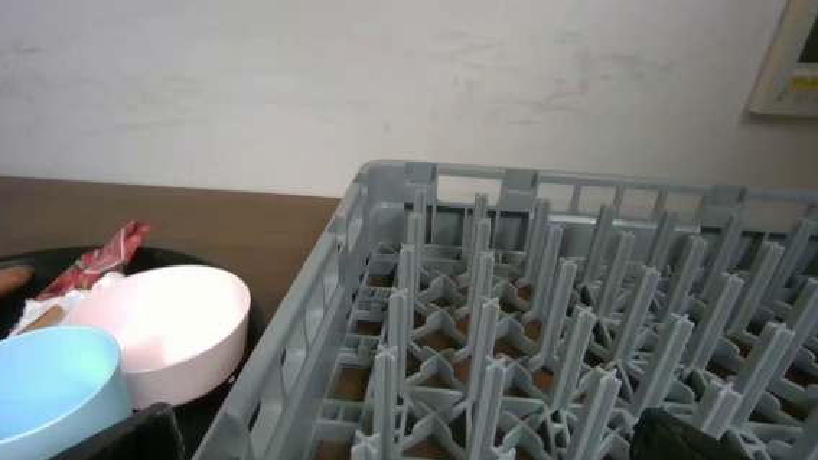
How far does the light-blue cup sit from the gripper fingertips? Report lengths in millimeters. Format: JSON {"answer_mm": 244}
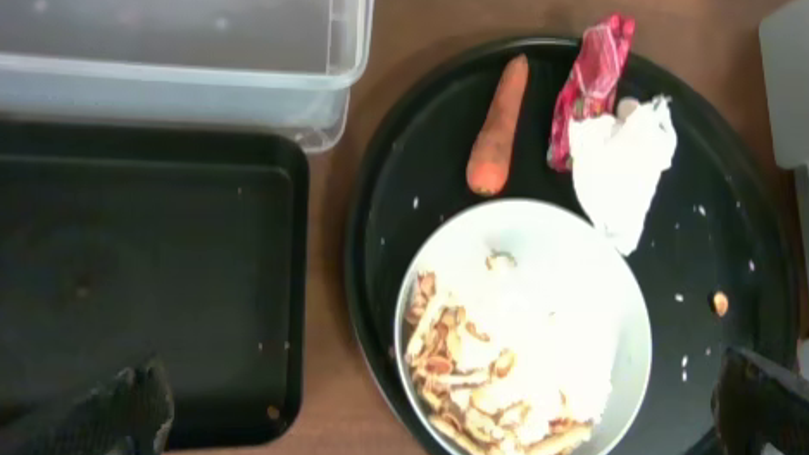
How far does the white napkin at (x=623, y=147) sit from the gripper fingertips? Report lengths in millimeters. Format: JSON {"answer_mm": 392}
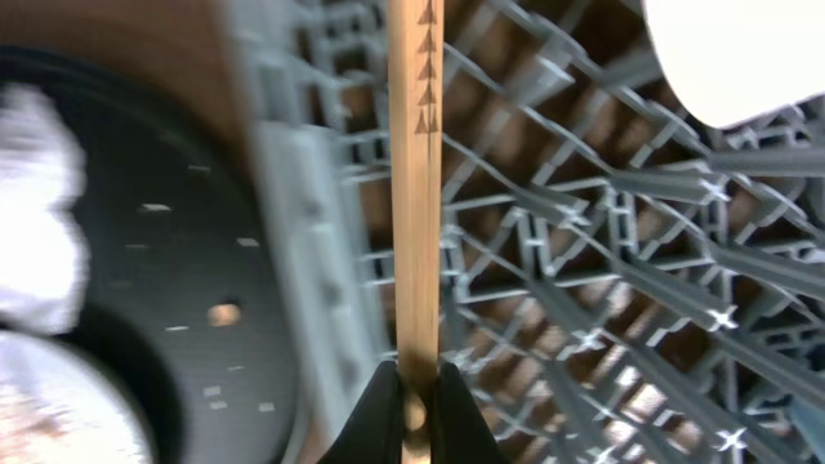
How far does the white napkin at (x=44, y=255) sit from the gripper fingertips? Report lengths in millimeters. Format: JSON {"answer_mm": 282}
